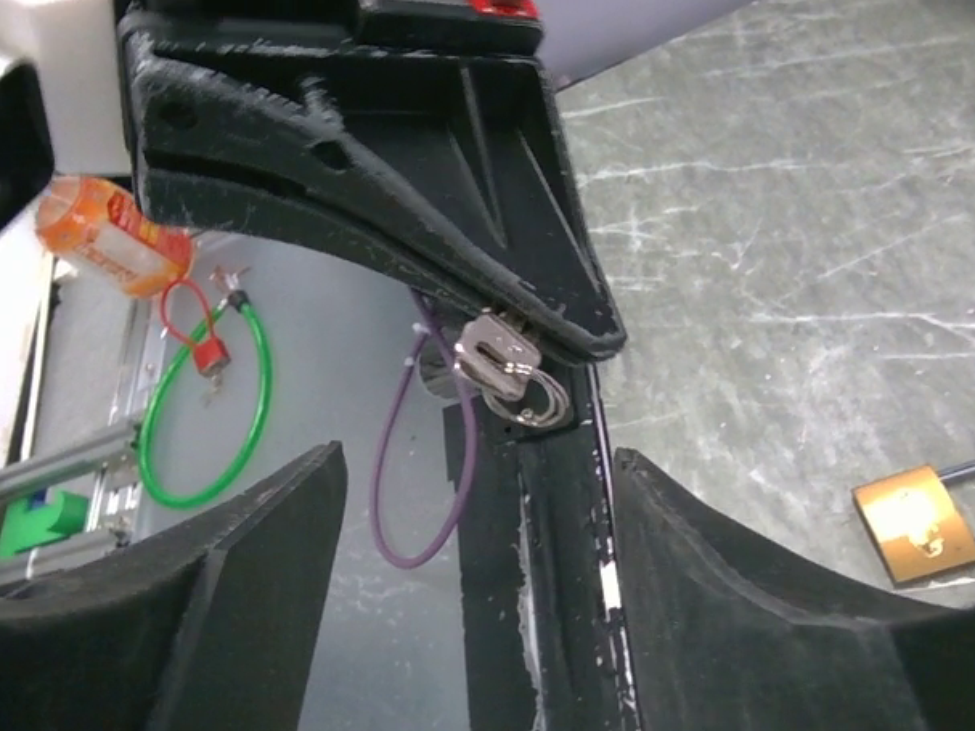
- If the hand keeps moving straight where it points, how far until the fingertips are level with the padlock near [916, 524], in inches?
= 4.1
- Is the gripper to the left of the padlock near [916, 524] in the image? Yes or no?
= Yes
